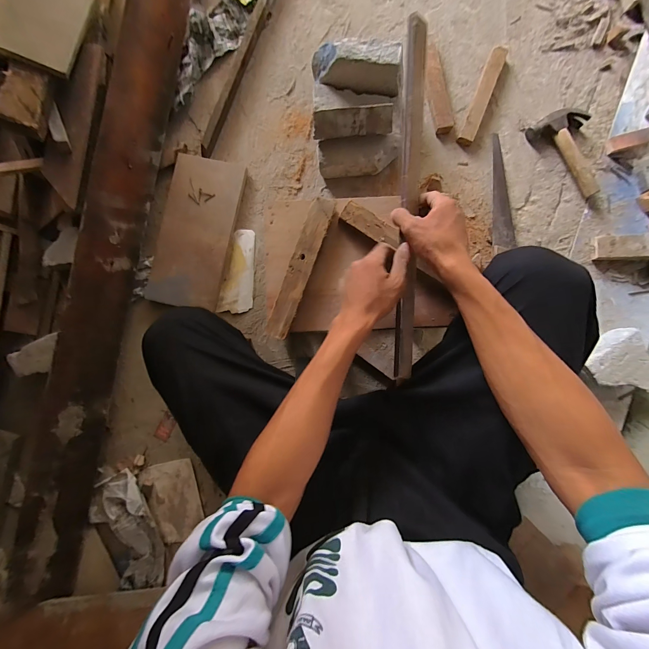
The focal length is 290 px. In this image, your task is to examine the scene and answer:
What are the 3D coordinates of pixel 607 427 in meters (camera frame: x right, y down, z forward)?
(0.250, 0.091, 0.253)

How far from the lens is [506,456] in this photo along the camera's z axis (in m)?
0.363

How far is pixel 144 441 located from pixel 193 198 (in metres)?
0.612

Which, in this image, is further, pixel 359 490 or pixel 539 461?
pixel 359 490

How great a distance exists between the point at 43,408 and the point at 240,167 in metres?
0.723

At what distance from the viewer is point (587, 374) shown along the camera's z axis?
0.600 metres

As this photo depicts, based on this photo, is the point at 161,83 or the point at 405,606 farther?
the point at 161,83

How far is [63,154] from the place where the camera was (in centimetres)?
62.6

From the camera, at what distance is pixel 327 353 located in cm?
35.1

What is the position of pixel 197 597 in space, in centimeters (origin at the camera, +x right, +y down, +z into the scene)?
(-9.3, 20.1, 21.0)

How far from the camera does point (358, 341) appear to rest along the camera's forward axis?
359 mm

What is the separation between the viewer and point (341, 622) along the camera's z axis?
0.707ft

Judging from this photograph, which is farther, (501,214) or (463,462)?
(501,214)

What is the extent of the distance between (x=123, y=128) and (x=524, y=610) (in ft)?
3.369

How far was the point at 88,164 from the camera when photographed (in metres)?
0.652

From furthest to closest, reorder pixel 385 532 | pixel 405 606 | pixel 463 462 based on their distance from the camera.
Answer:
pixel 463 462 > pixel 385 532 > pixel 405 606

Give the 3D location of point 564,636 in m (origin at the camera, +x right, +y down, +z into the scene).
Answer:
(0.172, 0.223, 0.205)

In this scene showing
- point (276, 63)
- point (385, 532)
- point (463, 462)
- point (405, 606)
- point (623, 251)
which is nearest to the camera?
point (405, 606)

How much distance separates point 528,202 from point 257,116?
28.05 inches

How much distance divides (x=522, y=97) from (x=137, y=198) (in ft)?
3.207

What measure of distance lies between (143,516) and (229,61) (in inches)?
45.57

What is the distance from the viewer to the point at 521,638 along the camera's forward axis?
201 mm

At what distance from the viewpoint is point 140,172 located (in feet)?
2.299
